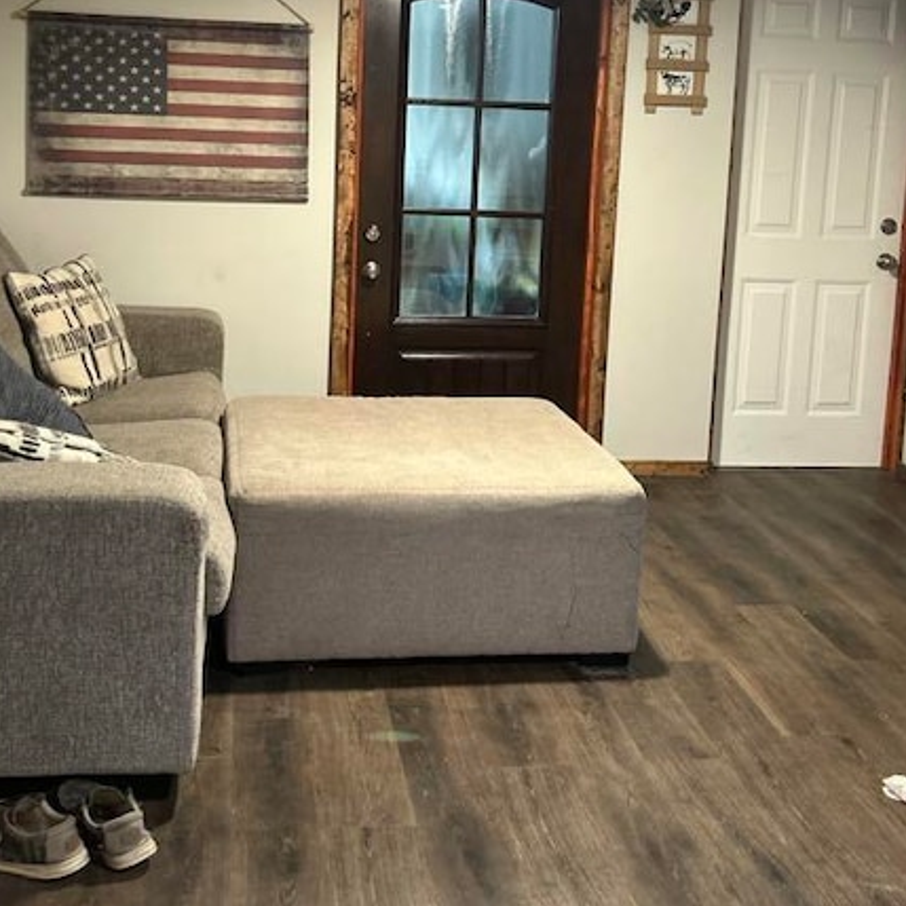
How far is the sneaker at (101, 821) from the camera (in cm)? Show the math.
Opposite edges: (78, 779), (135, 871)
Actual span across the view ~ 20.2 cm
Span in the image = sqrt((135 - 78)**2 + (871 - 779)**2) = 108 px
Focal length ~ 1360 px
Depth = focal length * actual span / span in the image = 1360 * 20.2 / 108 = 254.4 cm
